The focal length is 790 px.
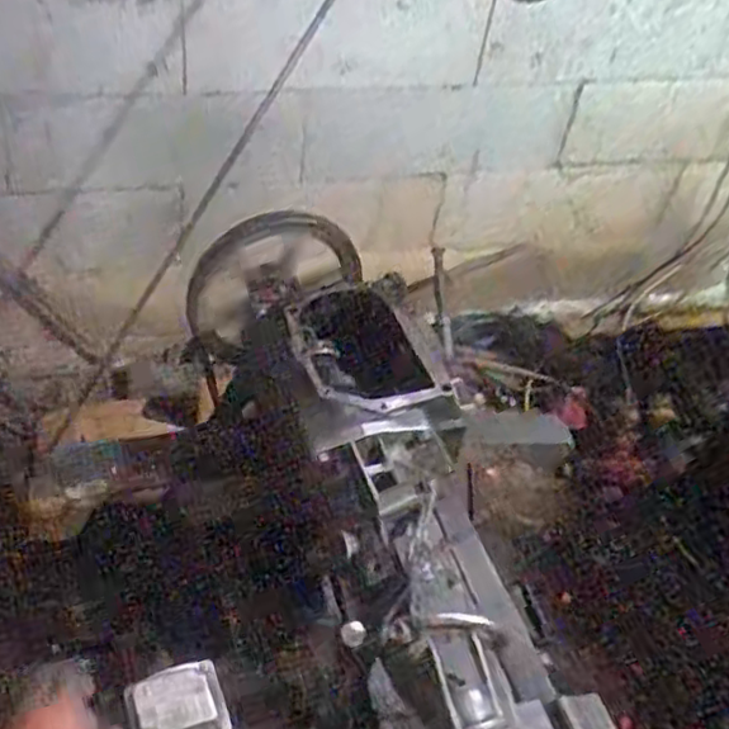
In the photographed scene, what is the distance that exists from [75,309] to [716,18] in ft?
4.81

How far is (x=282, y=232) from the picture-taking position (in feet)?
3.19

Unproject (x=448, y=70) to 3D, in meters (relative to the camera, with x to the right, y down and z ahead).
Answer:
(0.157, -0.576, 1.632)

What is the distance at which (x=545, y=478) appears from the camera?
70.77 inches

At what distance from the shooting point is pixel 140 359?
1909 millimetres

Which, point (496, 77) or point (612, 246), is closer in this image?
point (496, 77)

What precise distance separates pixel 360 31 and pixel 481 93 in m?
0.31

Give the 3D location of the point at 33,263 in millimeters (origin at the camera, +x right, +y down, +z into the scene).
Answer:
(-685, -210, 1582)

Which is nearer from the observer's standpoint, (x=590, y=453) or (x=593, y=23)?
(x=593, y=23)

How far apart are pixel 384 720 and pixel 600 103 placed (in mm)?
1469

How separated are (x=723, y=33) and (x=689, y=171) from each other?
0.31m

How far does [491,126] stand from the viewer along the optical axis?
5.674 ft

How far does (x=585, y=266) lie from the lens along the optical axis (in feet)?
6.84

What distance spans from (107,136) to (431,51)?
66.0 cm

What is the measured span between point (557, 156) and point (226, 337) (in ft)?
3.45

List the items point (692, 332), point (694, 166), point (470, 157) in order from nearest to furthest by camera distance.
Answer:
1. point (470, 157)
2. point (694, 166)
3. point (692, 332)

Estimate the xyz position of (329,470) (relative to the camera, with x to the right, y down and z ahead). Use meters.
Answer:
(-0.037, 0.108, 0.792)

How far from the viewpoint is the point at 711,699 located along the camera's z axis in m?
1.60

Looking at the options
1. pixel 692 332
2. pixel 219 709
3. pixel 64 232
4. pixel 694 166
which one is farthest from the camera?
pixel 692 332

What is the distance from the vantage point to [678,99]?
1.83m

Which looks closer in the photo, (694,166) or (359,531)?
(359,531)

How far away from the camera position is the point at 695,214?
2.06 meters

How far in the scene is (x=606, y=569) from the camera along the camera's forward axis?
1.79m
